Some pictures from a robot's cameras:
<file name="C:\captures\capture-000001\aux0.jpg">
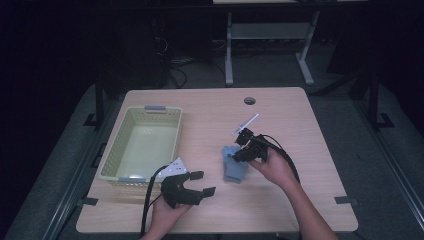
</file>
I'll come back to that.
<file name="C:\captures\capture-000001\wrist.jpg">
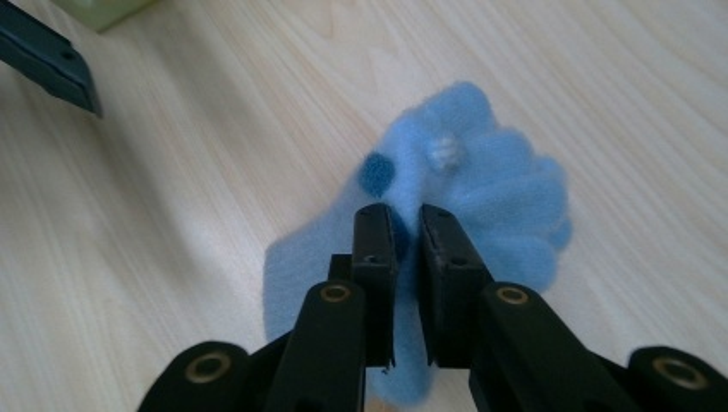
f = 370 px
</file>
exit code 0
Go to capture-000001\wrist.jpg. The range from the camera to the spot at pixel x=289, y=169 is 18.8cm.
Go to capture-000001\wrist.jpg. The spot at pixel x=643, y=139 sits 17.4cm from the camera.
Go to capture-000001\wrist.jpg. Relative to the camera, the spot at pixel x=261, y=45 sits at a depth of 20.5cm.
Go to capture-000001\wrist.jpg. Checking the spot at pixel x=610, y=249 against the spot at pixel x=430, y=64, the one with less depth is the spot at pixel x=610, y=249.
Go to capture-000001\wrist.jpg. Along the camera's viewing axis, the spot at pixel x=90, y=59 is 21.4cm out.
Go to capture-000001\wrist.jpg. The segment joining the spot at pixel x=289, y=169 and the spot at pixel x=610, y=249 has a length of 15.4cm.
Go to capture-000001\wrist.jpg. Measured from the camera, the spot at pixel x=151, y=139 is 19.9cm away.
